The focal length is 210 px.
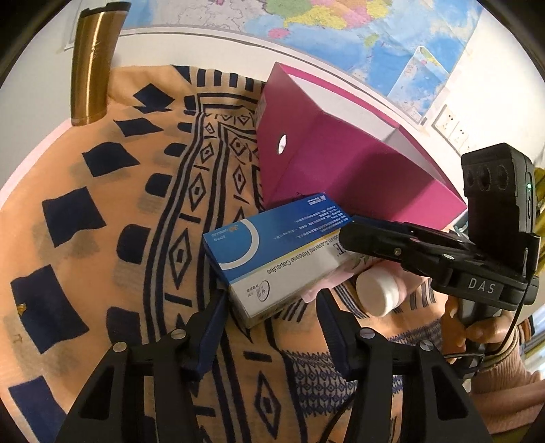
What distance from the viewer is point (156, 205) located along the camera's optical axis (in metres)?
0.152

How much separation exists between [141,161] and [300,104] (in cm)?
16.2

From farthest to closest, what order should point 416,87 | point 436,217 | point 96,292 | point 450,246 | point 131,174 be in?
point 416,87
point 436,217
point 131,174
point 450,246
point 96,292

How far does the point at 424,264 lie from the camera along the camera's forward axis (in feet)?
0.293

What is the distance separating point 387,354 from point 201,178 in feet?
0.651

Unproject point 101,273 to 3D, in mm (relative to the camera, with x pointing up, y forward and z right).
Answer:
(-22, 103, -113)

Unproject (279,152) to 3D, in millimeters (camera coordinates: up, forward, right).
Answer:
(78, 175, 5)

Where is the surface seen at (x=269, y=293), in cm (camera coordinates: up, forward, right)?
(-2.9, 11.2, -0.2)

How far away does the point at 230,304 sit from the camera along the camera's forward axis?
0.414 ft

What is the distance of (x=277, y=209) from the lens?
5.81 inches

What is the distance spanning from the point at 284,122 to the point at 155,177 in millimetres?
131

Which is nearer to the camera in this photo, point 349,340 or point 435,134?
point 349,340

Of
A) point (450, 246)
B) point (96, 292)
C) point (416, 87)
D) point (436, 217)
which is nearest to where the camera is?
point (96, 292)

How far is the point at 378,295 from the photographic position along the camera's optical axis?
0.494ft

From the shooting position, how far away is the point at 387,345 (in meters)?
0.066

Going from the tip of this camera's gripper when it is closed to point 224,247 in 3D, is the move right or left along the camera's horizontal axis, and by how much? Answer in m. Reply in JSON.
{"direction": "left", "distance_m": 0.029}

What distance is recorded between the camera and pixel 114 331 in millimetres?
87

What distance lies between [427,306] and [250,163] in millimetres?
283

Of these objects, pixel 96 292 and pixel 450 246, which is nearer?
pixel 96 292

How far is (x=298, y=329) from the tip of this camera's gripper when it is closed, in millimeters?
33

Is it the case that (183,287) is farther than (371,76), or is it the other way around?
(371,76)

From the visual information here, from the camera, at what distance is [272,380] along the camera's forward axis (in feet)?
0.350

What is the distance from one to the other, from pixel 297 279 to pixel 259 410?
0.279 ft

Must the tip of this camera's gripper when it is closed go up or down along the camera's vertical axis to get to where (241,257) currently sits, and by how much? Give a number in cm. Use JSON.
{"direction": "up", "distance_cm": 2.5}

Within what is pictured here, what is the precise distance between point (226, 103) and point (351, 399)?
1.405ft

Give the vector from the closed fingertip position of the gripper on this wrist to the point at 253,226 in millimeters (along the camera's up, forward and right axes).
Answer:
(44, 4, -13)

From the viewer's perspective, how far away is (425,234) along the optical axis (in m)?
0.142
